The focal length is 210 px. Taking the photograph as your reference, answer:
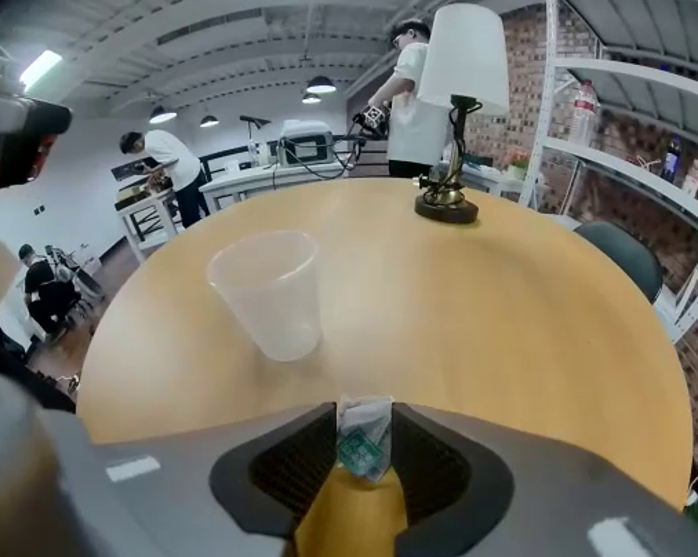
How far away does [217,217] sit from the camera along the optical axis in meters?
0.489

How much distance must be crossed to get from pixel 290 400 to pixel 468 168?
156.4cm

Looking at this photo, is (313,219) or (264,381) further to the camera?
(313,219)

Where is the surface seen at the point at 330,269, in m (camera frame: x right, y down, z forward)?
(-0.022, -0.011, 0.247)

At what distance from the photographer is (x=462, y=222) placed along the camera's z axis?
0.352 m

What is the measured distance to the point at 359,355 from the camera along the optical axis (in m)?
0.147

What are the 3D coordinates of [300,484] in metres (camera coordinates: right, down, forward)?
(-0.022, 0.081, 0.059)

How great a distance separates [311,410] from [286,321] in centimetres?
5.5

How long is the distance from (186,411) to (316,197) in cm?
52.1

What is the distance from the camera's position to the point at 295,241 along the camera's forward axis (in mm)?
146

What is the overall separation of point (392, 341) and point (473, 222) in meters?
0.338

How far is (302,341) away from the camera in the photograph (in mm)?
141

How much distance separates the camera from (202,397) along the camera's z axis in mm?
121

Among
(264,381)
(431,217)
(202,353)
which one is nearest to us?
(264,381)

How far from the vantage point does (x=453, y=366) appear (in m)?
0.131

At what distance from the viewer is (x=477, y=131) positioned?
1.763 meters

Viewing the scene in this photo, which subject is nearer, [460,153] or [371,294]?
[371,294]

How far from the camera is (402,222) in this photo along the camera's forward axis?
1.190 ft

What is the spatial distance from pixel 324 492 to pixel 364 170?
316.8 cm

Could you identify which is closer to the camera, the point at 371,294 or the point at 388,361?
the point at 388,361

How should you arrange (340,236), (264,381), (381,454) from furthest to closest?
(340,236)
(264,381)
(381,454)

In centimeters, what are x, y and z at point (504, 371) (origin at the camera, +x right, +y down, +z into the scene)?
(11.5, 6.7, 12.0)

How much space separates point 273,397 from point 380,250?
21.6 cm
